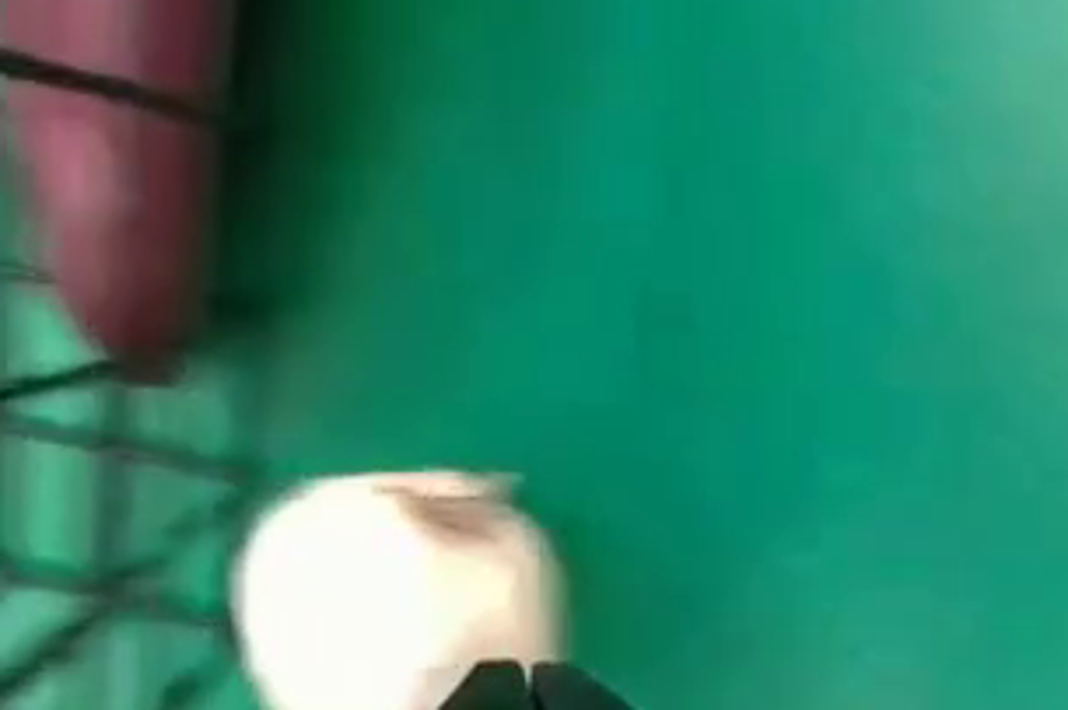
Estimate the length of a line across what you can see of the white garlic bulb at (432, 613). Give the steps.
Actual size: about 4.4 cm
Edges: (254, 680), (556, 568)
Apparent size = sqrt((556 - 254)^2 + (680 - 568)^2) = 322 px
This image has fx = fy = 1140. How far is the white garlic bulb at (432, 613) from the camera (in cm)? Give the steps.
Distance = focal length * actual size / apparent size = 1140 * 4.4 / 322 = 15.6 cm
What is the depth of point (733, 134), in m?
0.15
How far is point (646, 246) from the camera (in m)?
0.16
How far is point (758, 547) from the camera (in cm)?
16.5
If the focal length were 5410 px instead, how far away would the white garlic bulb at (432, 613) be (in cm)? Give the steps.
Distance = focal length * actual size / apparent size = 5410 * 4.4 / 322 = 73.9 cm
